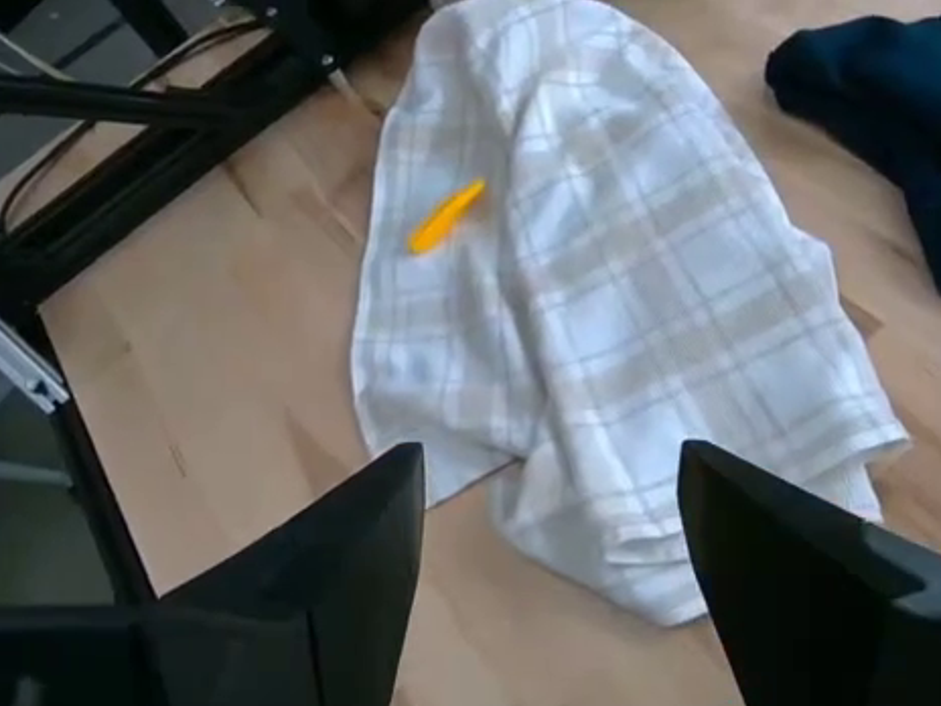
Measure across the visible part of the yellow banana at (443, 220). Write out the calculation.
Physical size ≈ 6.4 cm
Edge pixels: (412, 252), (481, 183)
Size in the image = √((481 - 412)² + (252 - 183)²) = 98 px
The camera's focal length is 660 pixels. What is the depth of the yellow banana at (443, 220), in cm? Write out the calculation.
Depth = focal length × physical size / size in the image = 660 × 6.4 / 98 = 43.1 cm
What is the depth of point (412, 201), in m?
0.46
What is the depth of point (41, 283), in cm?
52.7
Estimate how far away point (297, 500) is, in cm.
39.0
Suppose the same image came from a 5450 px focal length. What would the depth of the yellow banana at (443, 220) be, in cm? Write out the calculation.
Depth = focal length × physical size / size in the image = 5450 × 6.4 / 98 = 355.9 cm
